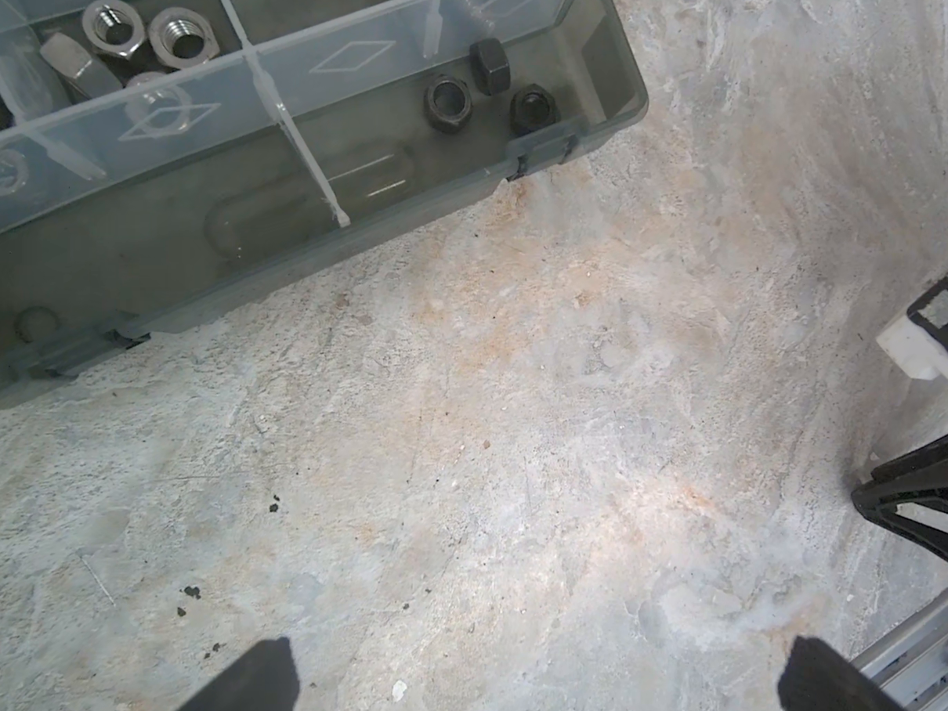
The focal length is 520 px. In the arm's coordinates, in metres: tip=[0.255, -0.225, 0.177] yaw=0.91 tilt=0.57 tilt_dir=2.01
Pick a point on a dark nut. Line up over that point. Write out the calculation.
Dark nut: pixel (448, 97)
Where the gripper would land: (437, 486)
Offset right in the picture: about 0.004 m
Offset up in the picture: about 0.178 m
Picture right, in the arm's axes = (cos(yaw), sin(yaw)) = (cos(0.91), sin(0.91)) = (0.614, 0.790)
Picture up, in the arm's axes = (-sin(yaw), cos(yaw)) = (-0.790, 0.614)
Move = offset right * picture right + offset up * picture up = 0.004 * (0.614, 0.790) + 0.178 * (-0.790, 0.614) = (-0.138, 0.112) m
New position = tip + move = (0.255, -0.225) + (-0.138, 0.112) = (0.117, -0.113) m
Distance to move = sqrt((-0.138)^2 + 0.112^2) = 0.178 m
Lined up before moving (within 0.02 m)? 0.178 >= 0.02, so no
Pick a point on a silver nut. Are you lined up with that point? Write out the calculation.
Silver nut: pixel (182, 35)
Where the gripper would land: (437, 486)
Offset right in the picture: about -0.110 m
Offset up in the picture: about 0.187 m
Picture right, in the arm's axes = (cos(yaw), sin(yaw)) = (cos(0.91), sin(0.91)) = (0.614, 0.790)
Picture up, in the arm's axes = (-sin(yaw), cos(yaw)) = (-0.790, 0.614)
Move = offset right * picture right + offset up * picture up = -0.110 * (0.614, 0.790) + 0.187 * (-0.790, 0.614) = (-0.215, 0.028) m
New position = tip + move = (0.255, -0.225) + (-0.215, 0.028) = (0.040, -0.197) m
Distance to move = sqrt((-0.215)^2 + 0.028^2) = 0.217 m
Lined up (within 0.02 m)? 0.217 >= 0.02, so no
